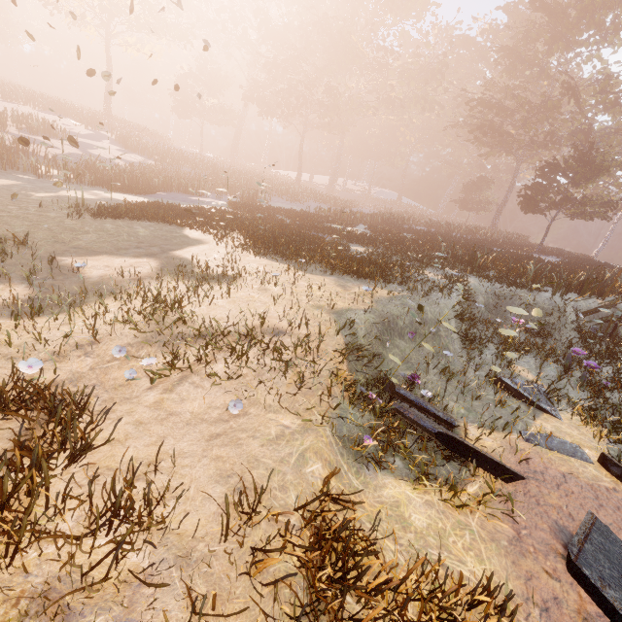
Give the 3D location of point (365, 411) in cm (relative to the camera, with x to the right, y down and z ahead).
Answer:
(87, 159, 492)

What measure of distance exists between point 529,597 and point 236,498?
123 inches

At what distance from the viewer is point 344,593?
250cm

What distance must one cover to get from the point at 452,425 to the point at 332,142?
78.5 m

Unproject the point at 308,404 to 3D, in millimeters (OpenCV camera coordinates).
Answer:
(-36, 1375, 4559)

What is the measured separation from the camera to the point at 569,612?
10.1 ft

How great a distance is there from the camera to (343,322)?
6.40 m

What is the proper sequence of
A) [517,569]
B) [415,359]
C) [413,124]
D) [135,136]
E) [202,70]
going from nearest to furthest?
[517,569], [415,359], [135,136], [202,70], [413,124]

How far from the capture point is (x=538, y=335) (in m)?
10.8

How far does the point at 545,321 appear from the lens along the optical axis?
10867mm

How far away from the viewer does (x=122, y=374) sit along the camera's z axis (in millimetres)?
4906

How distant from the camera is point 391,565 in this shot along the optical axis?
3209 millimetres

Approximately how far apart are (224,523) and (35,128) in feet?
112

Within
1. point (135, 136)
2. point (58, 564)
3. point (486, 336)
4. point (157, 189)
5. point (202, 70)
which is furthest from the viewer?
point (202, 70)

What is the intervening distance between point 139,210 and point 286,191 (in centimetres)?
2876

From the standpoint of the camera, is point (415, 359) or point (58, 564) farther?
point (415, 359)

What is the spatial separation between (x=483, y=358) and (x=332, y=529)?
22.6 feet

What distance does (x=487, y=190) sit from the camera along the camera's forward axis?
46.8 meters

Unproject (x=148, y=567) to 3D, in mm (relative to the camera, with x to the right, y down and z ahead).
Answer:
(-1297, 2041, 2479)

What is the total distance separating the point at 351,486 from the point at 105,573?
260 cm

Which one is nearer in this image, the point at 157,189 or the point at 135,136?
the point at 157,189

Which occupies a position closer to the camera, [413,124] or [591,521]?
[591,521]

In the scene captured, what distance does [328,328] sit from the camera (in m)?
5.81
